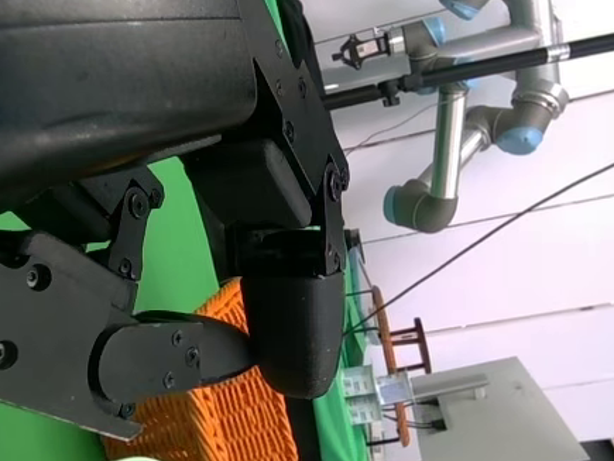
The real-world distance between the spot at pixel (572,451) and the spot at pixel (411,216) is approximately 0.69 m.
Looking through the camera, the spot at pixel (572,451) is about 1.22 m away.
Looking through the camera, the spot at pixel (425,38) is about 1.41 m away.
